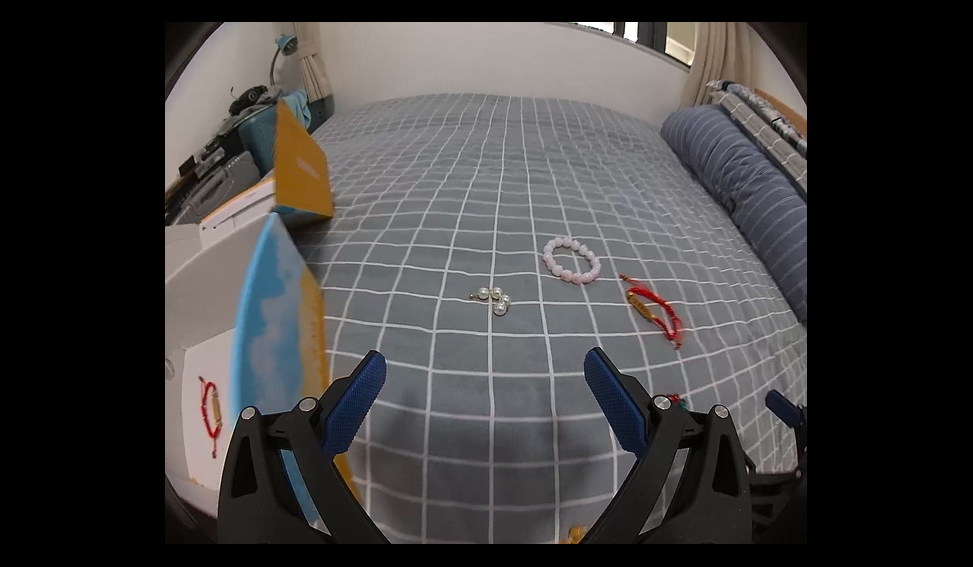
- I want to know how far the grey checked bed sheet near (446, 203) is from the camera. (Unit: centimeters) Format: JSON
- {"result_cm": 35.3}
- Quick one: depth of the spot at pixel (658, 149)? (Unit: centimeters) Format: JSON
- {"result_cm": 61.7}
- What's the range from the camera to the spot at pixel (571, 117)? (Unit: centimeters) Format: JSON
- {"result_cm": 67.1}
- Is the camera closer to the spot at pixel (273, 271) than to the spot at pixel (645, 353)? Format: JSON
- {"result": true}
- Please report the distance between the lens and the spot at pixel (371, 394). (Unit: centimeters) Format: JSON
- {"result_cm": 9.2}
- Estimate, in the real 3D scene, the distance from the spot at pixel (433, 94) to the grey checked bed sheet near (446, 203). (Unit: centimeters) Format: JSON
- {"result_cm": 79.8}
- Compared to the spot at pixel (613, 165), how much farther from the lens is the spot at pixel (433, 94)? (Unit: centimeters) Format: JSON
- {"result_cm": 27.4}
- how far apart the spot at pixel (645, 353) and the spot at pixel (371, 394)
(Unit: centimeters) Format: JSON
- {"result_cm": 23.0}
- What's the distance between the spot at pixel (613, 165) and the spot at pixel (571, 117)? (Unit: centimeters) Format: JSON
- {"result_cm": 32.9}
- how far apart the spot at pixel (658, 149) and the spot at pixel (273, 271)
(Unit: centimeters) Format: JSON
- {"result_cm": 103.6}
